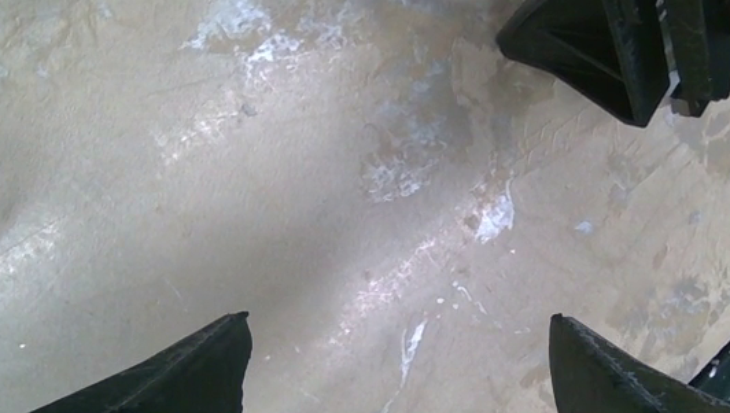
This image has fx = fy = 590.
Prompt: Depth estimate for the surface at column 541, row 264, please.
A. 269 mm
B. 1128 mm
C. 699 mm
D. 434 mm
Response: A. 269 mm

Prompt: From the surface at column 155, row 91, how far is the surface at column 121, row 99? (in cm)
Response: 1.2 cm

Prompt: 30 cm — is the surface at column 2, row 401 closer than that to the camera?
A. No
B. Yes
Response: B. Yes

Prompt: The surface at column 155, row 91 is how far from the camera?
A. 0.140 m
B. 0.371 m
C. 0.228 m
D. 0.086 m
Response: C. 0.228 m

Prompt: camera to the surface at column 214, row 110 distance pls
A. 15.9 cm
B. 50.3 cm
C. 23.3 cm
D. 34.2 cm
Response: C. 23.3 cm

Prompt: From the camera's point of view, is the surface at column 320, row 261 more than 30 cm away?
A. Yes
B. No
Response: B. No

